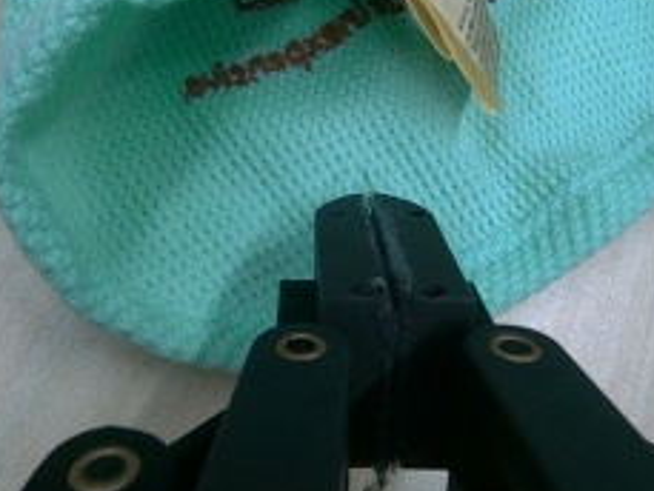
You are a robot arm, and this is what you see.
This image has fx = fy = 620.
farther from viewpoint the point at (335,389) vs the point at (187,278):
The point at (187,278).
the point at (64,352) distance from viewpoint:
10.7cm.
camera-to-point at (155,112) distance:
9.8cm.
nearer item, the point at (135,212) vs the point at (378,238):
The point at (378,238).
spatial distance the point at (335,389) to the point at (378,238):
3.0cm.
the point at (135,212) / the point at (378,378) distance:
5.6cm.
the point at (378,378) observed depth:
7.6cm.
straight-line distance the point at (187,278) to the point at (64,352):
2.5cm.
